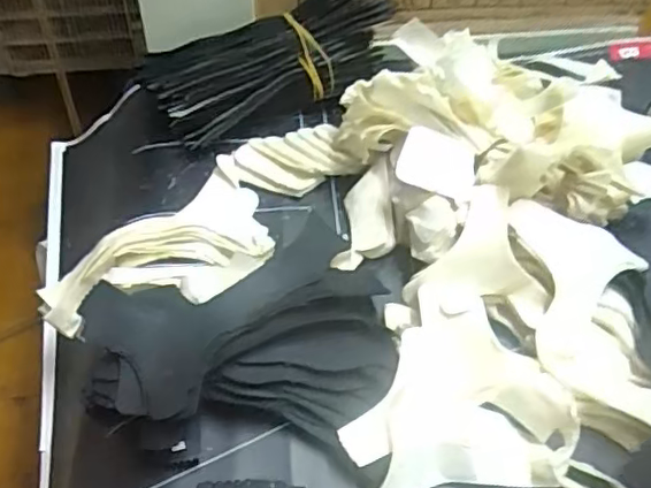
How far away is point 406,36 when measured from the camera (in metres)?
0.56

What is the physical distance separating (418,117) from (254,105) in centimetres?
14.1

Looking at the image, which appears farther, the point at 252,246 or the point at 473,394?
the point at 252,246

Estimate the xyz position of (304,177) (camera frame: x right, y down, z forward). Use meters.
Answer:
(-0.020, -0.047, 0.540)

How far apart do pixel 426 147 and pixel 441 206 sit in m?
0.04

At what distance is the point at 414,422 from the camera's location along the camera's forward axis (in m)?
0.39

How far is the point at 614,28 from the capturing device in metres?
0.67

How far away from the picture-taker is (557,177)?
1.479 ft

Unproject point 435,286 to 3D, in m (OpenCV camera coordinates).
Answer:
(0.068, 0.030, 0.447)

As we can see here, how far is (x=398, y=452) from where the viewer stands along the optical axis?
1.256 ft

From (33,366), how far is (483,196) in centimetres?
102.9

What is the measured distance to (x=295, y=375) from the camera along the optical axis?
0.41 m

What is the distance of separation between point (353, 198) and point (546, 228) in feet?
0.46

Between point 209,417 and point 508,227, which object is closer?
point 209,417

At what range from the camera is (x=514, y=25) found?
0.68 metres

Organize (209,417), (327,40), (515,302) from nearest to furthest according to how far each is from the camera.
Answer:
1. (209,417)
2. (515,302)
3. (327,40)

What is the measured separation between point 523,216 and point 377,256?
98mm

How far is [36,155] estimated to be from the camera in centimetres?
161.4

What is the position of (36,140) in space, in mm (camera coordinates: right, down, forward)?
(-710, -242, 1634)

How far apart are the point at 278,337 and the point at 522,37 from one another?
40.5cm

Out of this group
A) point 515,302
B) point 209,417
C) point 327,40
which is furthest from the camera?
point 327,40

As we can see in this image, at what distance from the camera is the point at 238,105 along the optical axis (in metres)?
0.57
